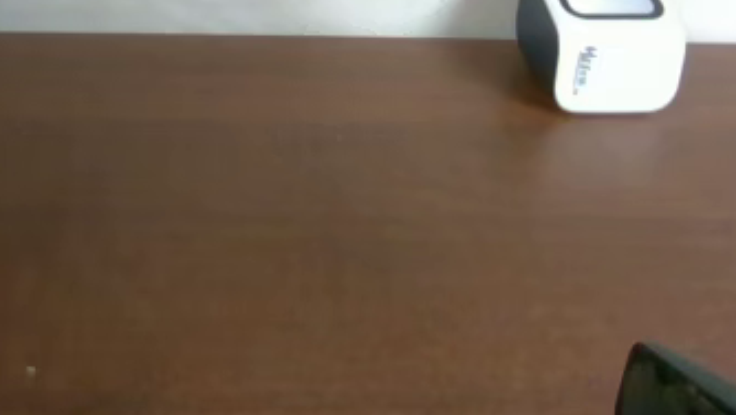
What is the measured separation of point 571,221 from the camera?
1.406ft

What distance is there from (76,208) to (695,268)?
1.111 feet

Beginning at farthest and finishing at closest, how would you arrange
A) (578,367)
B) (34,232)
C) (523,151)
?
(523,151), (34,232), (578,367)

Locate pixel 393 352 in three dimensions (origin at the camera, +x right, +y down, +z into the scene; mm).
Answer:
(10, 64, 335)

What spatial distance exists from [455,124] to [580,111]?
0.095 meters

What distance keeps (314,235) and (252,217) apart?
0.123 ft

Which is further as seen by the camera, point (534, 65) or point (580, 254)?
point (534, 65)

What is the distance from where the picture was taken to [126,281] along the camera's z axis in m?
0.353

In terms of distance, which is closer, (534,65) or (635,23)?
(635,23)

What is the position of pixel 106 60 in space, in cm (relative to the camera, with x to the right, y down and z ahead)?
(-21.2, -11.8, 55.1)

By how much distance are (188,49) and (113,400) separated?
1.166ft

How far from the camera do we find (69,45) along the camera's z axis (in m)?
0.570

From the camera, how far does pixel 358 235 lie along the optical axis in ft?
1.313

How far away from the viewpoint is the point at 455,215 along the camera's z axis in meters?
0.424

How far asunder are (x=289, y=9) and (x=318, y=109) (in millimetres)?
146

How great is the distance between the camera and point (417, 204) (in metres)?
0.429

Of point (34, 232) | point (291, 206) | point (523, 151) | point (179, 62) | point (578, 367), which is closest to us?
point (578, 367)

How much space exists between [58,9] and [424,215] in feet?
1.268

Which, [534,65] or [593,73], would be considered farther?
[534,65]

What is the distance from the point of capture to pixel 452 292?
1.219 feet

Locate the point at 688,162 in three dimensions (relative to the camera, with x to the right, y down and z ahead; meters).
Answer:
(0.205, -0.031, 0.492)

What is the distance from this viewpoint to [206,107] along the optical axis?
0.503m

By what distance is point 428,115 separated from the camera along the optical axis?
51.8 cm
